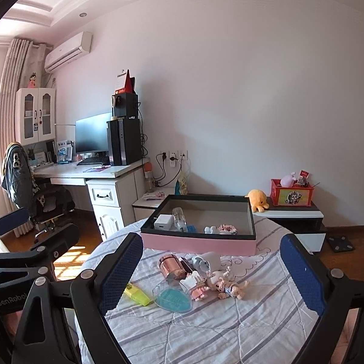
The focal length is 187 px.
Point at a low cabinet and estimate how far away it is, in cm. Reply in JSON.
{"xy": [292, 220], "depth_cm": 127.1}
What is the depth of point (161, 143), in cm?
158.8
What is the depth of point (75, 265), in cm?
117.1
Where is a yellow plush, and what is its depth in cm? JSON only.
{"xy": [256, 199], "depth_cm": 131.5}
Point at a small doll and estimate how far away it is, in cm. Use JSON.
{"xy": [229, 287], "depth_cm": 29.2}
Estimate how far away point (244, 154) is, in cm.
152.2
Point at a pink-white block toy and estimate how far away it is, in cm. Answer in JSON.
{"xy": [195, 285], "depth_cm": 29.4}
